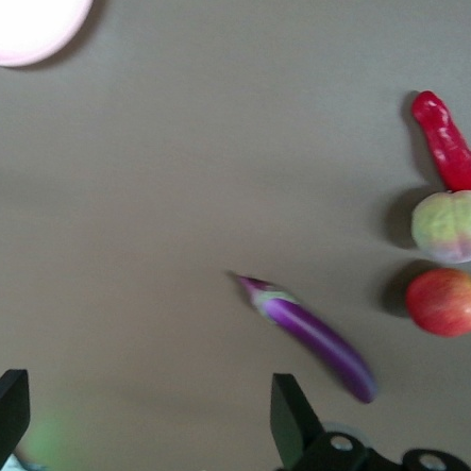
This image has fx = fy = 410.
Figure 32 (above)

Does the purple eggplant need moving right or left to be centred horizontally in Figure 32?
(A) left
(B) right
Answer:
A
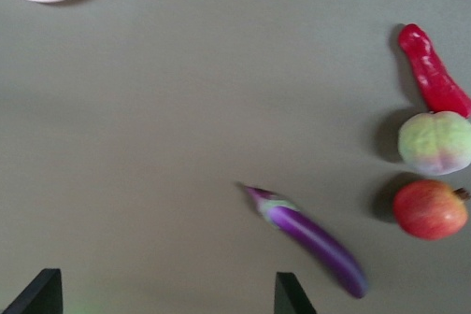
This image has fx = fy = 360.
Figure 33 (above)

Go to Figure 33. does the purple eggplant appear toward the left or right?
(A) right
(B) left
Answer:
A
